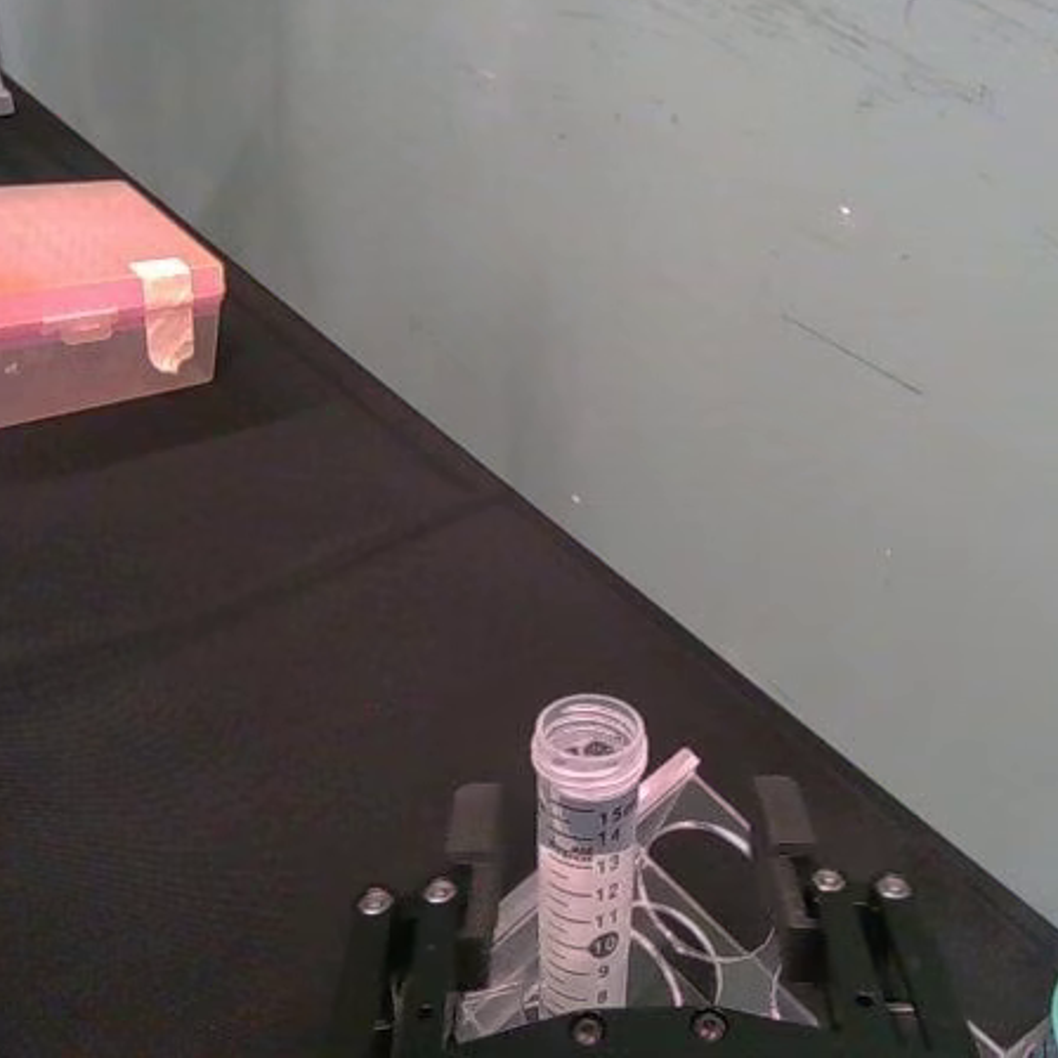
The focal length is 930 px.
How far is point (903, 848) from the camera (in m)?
0.30
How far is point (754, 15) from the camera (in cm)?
63.6
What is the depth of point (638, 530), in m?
0.86
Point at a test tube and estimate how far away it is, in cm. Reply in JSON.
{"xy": [586, 738], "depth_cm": 15.0}
